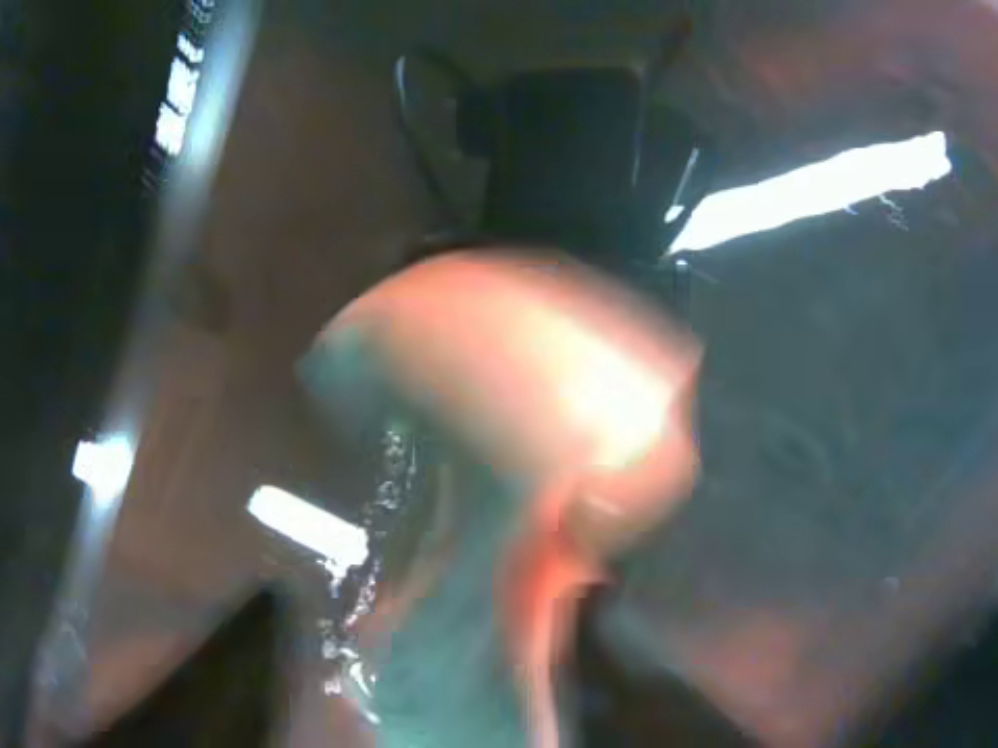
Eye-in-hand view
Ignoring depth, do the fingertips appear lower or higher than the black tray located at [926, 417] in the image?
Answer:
lower
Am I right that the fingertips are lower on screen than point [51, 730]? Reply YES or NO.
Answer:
NO
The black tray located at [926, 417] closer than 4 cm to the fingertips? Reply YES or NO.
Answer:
NO
